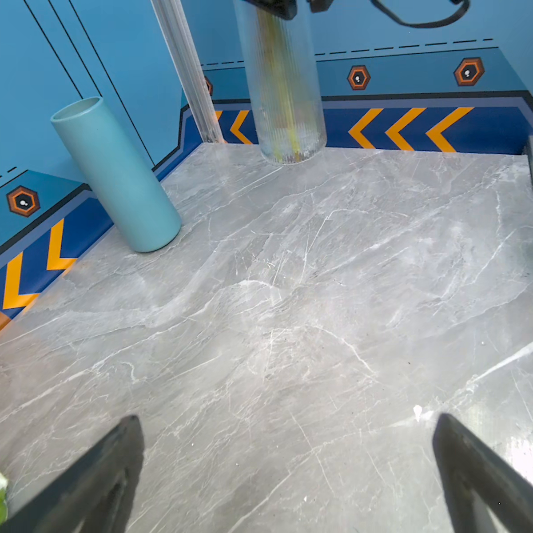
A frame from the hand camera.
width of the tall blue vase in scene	0.08 m
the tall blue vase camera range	0.43 m
